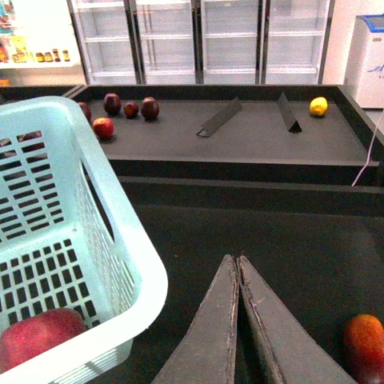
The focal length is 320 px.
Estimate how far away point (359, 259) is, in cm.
66.1
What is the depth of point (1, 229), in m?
0.412
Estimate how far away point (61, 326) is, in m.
0.315
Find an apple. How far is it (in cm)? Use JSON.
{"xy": [37, 337], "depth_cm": 30.3}
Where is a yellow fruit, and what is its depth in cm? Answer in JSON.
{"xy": [318, 106], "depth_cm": 125.8}
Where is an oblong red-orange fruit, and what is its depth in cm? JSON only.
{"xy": [370, 348], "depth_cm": 44.7}
